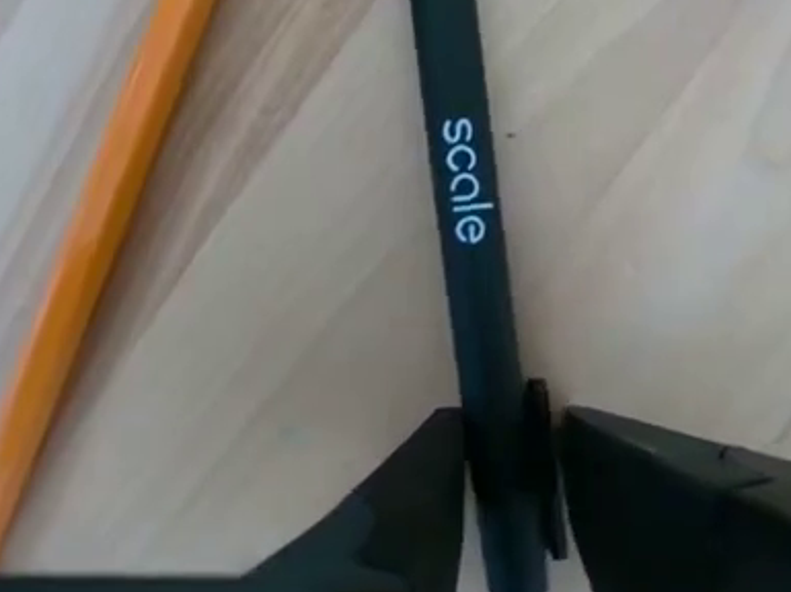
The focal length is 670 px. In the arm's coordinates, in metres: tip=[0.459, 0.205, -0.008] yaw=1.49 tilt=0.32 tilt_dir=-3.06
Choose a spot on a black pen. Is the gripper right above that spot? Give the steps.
Black pen: at (469, 276)
Spot straight below the gripper: (517, 449)
Offset right in the picture ≈ -0.007 m
Offset up in the picture ≈ 0.028 m
Picture right, in the arm's axes = (cos(yaw), sin(yaw)) = (cos(1.49), sin(1.49)) = (0.081, 0.997)
Picture up, in the arm's axes = (-sin(yaw), cos(yaw)) = (-0.997, 0.081)
Move = offset right * picture right + offset up * picture up = -0.007 * (0.081, 0.997) + 0.028 * (-0.997, 0.081) = (-0.028, -0.005) m
Goal = tip + move = (0.459, 0.205) + (-0.028, -0.005) = (0.431, 0.200) m
Distance to move = sqrt((-0.028)^2 + (-0.005)^2) = 0.028 m
Lined up (within 0.02 m)? 0.028 >= 0.02, so no
